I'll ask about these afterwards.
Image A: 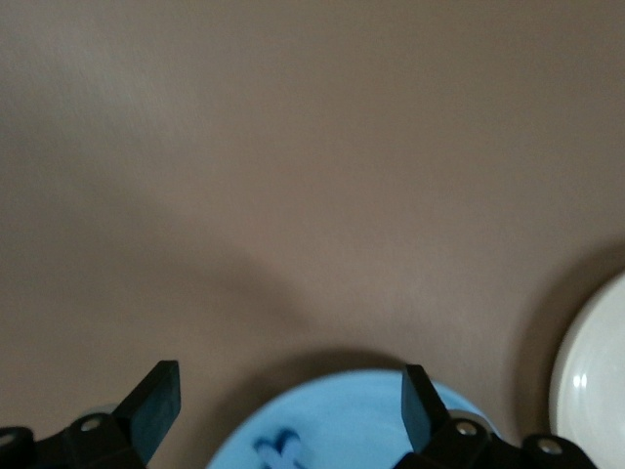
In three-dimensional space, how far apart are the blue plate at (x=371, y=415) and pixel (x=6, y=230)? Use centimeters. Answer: 23.0 centimeters
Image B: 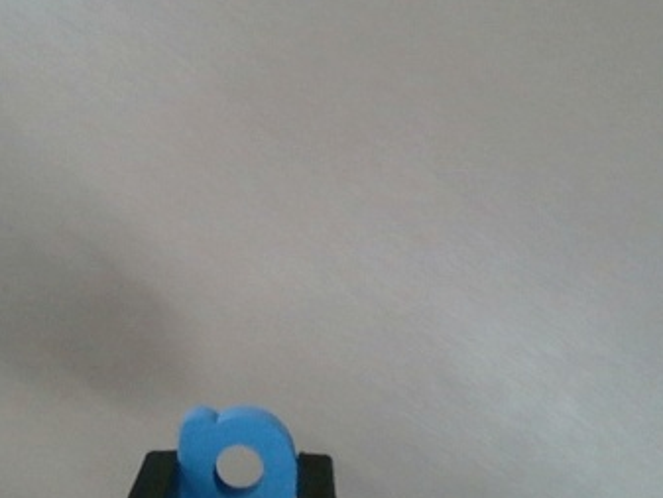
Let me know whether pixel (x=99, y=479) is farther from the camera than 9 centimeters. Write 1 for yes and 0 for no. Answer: 1
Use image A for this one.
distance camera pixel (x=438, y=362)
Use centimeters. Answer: 24.0 centimeters
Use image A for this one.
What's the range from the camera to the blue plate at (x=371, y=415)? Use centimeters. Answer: 22.8 centimeters
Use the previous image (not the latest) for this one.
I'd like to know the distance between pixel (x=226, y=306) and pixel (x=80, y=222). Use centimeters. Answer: 9.2 centimeters
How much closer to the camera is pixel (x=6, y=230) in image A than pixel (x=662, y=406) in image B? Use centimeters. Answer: 4.4 centimeters
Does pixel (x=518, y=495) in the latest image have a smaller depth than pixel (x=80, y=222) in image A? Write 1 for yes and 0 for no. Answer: 0
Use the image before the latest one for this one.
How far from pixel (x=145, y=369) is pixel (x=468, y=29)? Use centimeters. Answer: 28.4 centimeters
